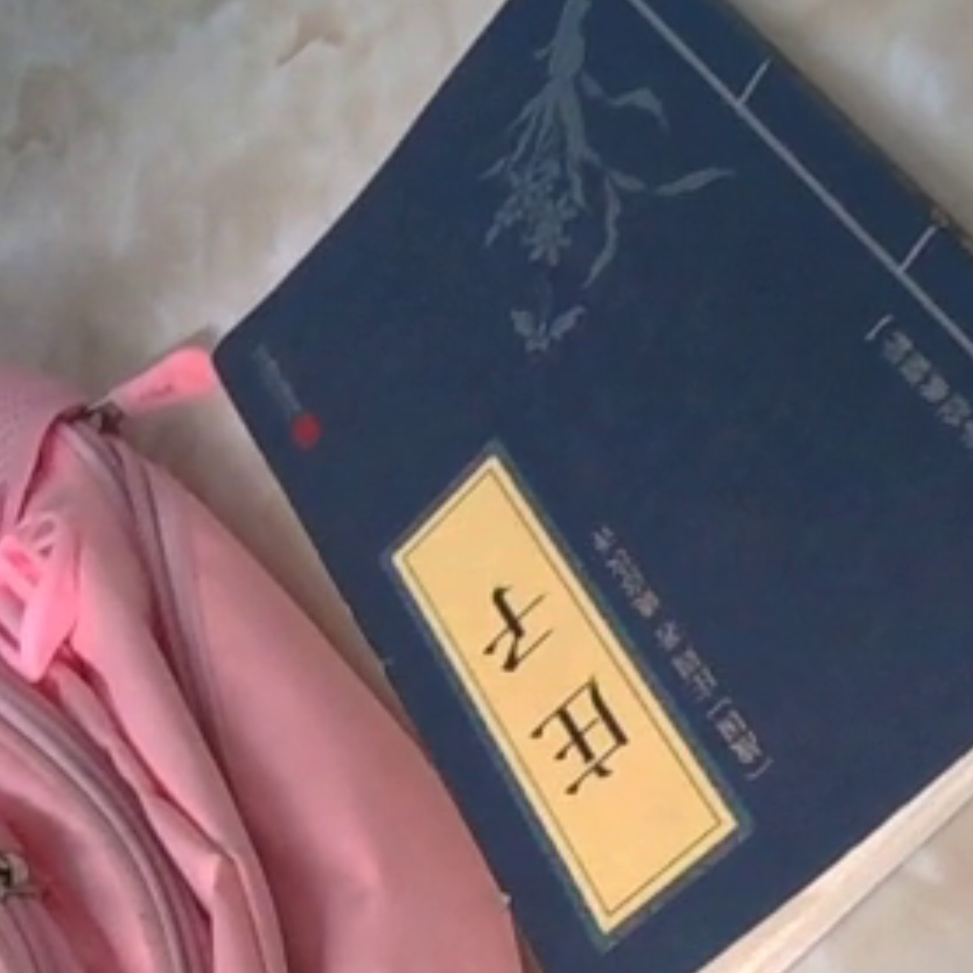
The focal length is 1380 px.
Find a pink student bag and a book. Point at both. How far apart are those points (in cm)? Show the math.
Pink student bag: at (36, 862), depth ~ 30.5 cm
Book: at (729, 519), depth ~ 23.7 cm
Offset across the image ~ 16.5 cm
Depth offset = 30.5 - 23.7 = 6.8 cm
Straight-line distance = sqrt(offset across the image**2 + depth offset**2) = sqrt(16.5**2 + 6.8**2) = 17.8 cm
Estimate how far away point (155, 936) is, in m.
0.282
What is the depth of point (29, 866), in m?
0.302
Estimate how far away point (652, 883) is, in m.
0.236
